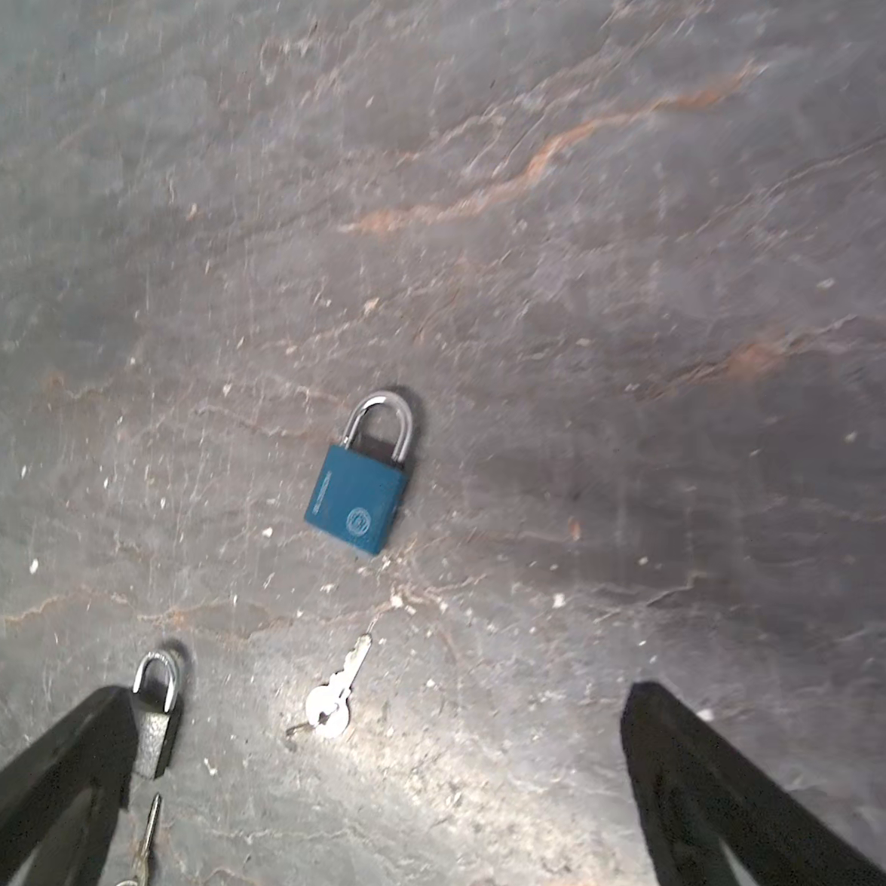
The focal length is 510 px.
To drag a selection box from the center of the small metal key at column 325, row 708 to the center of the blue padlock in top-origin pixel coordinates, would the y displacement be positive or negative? negative
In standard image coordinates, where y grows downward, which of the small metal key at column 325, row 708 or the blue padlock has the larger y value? the small metal key
